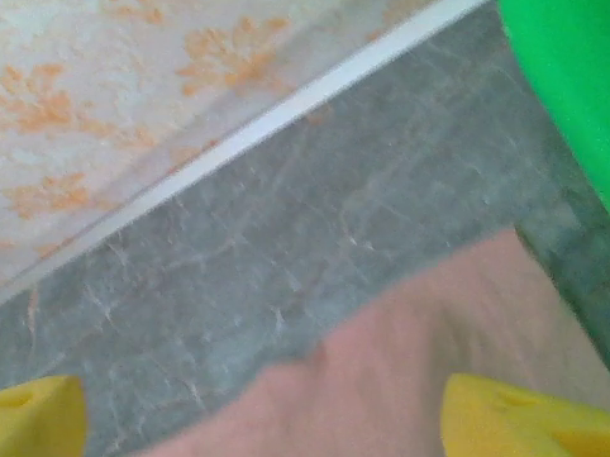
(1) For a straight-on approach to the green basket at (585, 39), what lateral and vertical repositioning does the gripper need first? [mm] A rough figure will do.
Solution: right by 64 millimeters, up by 61 millimeters
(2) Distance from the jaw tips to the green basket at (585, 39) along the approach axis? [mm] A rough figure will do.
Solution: 35 millimeters
